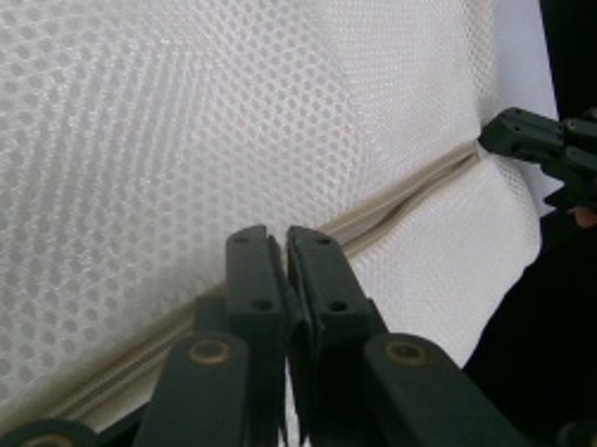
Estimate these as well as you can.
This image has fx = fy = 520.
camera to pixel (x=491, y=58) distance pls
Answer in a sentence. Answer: From the viewpoint of this photo, pixel (x=491, y=58) is 320 mm away.
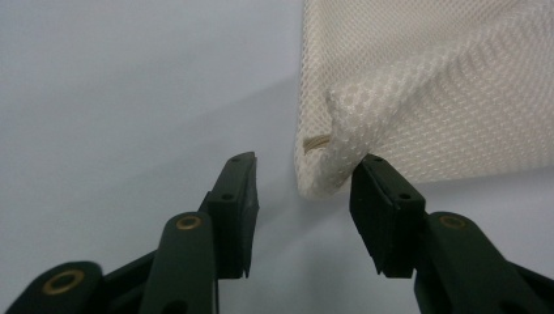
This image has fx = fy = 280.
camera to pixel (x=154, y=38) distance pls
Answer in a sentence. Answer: From the viewpoint of this photo, pixel (x=154, y=38) is 158 mm away.
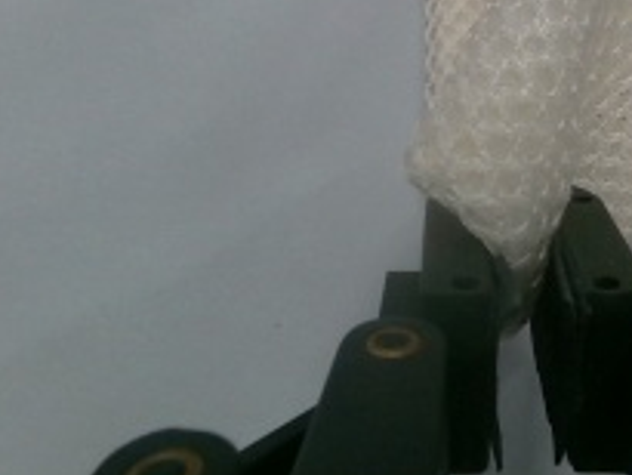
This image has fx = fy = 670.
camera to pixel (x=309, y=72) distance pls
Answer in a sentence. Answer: From the viewpoint of this photo, pixel (x=309, y=72) is 137 mm away.
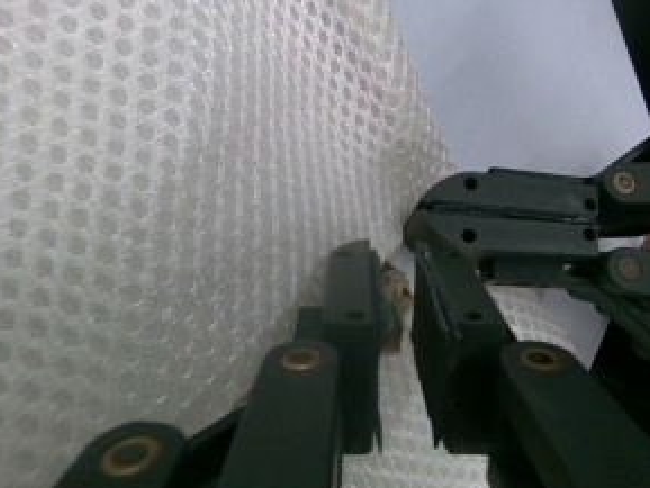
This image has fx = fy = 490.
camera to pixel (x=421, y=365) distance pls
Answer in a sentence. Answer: From the viewpoint of this photo, pixel (x=421, y=365) is 86 mm away.
